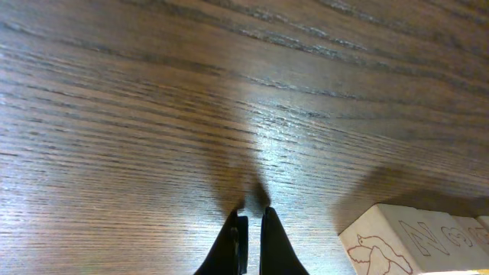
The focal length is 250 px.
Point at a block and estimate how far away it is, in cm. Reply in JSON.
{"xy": [396, 241], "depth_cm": 9.9}
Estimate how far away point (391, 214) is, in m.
0.11
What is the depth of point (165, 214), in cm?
8.7
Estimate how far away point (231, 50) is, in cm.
5.5
